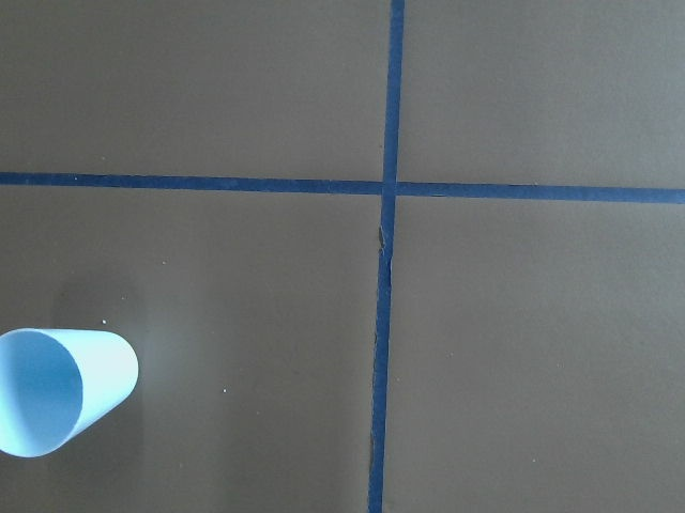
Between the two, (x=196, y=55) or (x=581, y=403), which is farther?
(x=196, y=55)

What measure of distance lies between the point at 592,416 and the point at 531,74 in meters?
0.25

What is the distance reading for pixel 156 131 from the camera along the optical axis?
0.38 metres

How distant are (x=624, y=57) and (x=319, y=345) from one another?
11.86 inches

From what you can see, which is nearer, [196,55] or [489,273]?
[489,273]

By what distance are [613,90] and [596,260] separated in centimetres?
12.2

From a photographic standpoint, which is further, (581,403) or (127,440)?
(127,440)

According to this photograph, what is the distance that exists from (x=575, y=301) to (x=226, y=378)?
259mm

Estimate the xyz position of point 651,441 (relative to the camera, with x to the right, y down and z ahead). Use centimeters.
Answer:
(21.2, 12.9, 33.9)

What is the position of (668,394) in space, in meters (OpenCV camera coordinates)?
(0.223, 0.097, 0.339)

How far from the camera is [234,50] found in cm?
38.0

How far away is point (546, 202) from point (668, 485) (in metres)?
0.21

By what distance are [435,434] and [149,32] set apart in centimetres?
37.5

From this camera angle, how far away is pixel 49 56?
395 millimetres

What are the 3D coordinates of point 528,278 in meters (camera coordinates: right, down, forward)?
(0.131, 0.017, 0.352)

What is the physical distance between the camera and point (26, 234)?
0.39m

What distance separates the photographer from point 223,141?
37.8 cm

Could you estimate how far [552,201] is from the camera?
352 millimetres

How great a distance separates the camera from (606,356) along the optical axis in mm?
344

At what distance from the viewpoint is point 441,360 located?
1.166 ft

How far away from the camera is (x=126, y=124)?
38.7cm
